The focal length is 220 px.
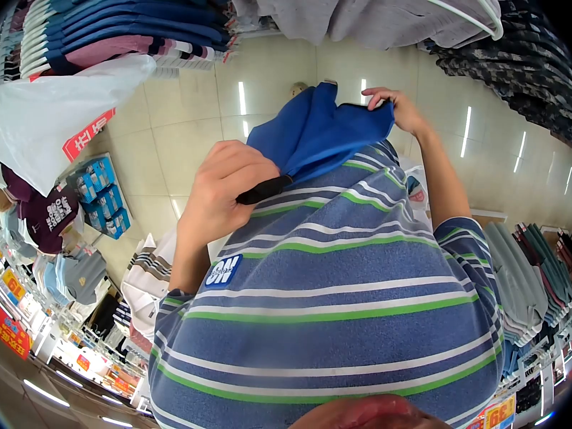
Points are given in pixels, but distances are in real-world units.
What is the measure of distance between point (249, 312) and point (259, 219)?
129 mm

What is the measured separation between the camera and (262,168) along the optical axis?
213 millimetres

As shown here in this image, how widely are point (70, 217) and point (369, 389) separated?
2.004 m

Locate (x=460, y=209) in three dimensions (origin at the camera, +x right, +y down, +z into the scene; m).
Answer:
(0.305, -0.011, 0.294)

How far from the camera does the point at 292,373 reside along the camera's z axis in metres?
0.137

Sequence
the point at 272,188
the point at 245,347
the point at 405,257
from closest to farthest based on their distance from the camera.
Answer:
the point at 245,347 → the point at 405,257 → the point at 272,188

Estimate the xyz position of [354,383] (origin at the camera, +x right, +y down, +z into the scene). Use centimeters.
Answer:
(5.4, 12.7, 12.3)

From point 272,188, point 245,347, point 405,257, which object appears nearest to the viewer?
point 245,347

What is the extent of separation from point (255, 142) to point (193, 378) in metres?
0.297

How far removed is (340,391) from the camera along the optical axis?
0.393 ft

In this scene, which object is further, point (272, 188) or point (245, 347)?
point (272, 188)

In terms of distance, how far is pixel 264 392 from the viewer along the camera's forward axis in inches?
5.09

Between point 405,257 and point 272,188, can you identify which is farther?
point 272,188

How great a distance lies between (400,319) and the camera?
0.148 meters

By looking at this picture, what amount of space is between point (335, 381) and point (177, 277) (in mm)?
281

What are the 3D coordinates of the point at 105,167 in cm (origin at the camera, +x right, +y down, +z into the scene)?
(-171.0, -46.2, 153.7)

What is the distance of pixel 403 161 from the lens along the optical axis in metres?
1.145

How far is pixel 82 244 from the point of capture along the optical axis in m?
1.289

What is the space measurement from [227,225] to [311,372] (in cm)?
17.2

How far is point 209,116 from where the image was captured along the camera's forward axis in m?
1.300

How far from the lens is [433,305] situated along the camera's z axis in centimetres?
14.7

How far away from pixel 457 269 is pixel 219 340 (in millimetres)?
267
